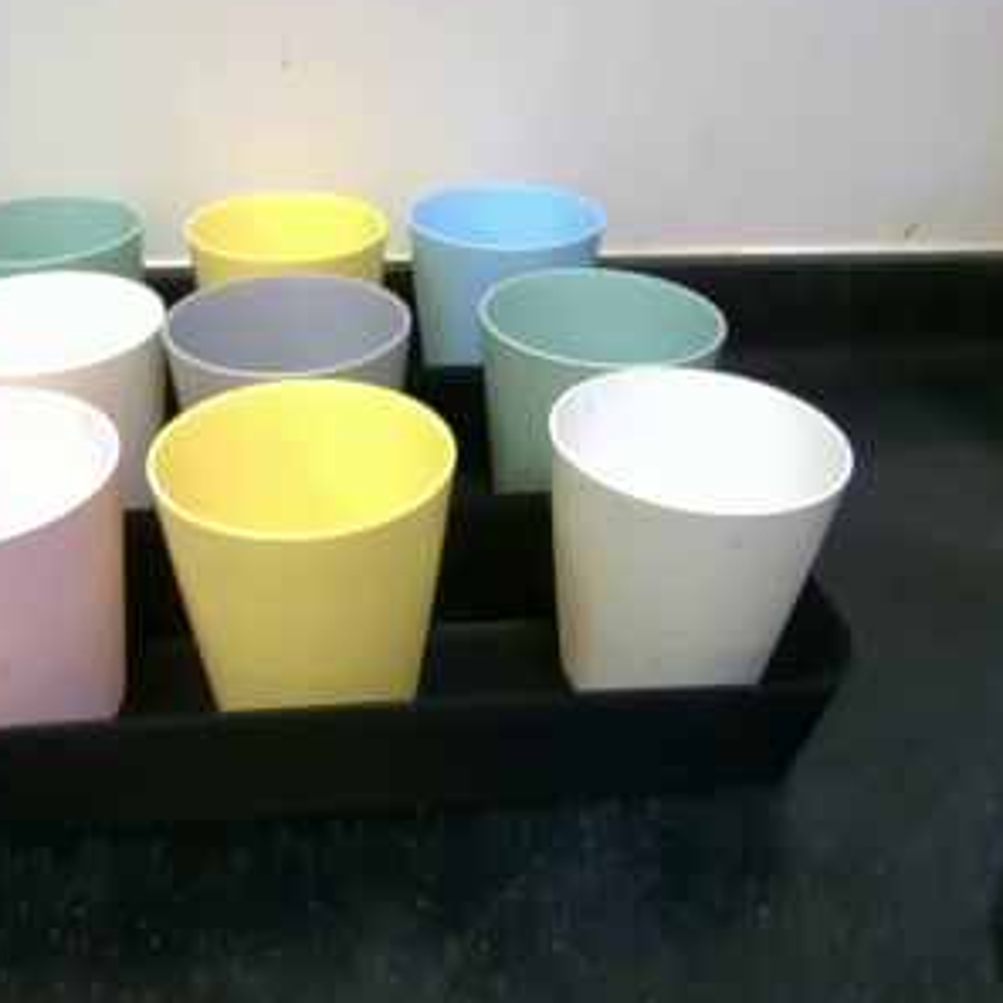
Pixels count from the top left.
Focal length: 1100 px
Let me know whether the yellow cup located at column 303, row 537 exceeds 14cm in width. No.
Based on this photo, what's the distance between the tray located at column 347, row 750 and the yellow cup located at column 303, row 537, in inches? 2.5in.
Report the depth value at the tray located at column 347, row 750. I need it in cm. 26.7cm.
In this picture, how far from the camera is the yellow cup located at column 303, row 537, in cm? 23.2cm.
